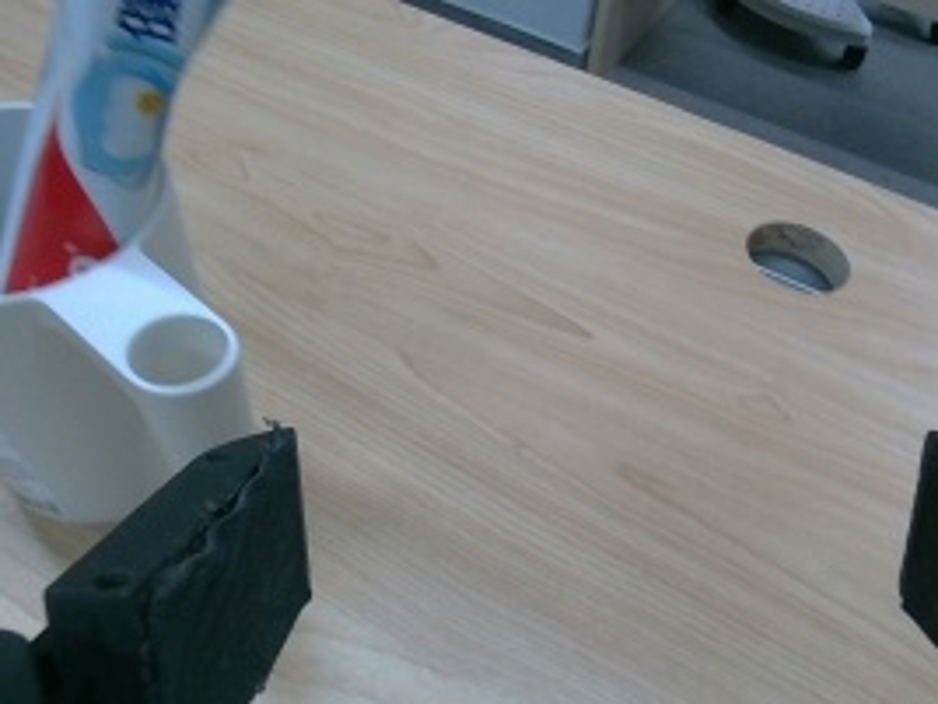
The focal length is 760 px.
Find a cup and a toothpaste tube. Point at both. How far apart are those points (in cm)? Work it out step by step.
Cup: pixel (134, 341), depth ≈ 15.4 cm
Toothpaste tube: pixel (124, 43), depth ≈ 13.9 cm
Offset in the image plane ≈ 5.4 cm
Depth offset = 15.4 − 13.9 = 1.5 cm
Distance = √(offset in the image plane² + depth offset²) = √(5.4² + 1.5²) = 5.6 cm
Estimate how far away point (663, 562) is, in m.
0.251
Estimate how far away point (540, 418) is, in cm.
28.0
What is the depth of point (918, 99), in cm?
168.9
